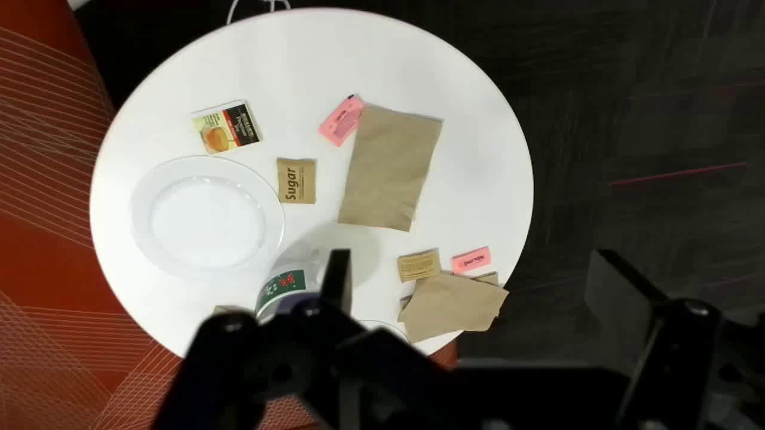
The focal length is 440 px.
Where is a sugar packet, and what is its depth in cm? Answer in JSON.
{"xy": [297, 181], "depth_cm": 56.2}
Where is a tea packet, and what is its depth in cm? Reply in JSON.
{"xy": [226, 128], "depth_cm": 51.3}
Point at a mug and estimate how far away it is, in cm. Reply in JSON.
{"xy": [285, 284], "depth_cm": 56.2}
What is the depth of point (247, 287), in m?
0.631
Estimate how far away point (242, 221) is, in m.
0.573
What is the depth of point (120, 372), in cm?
100.6
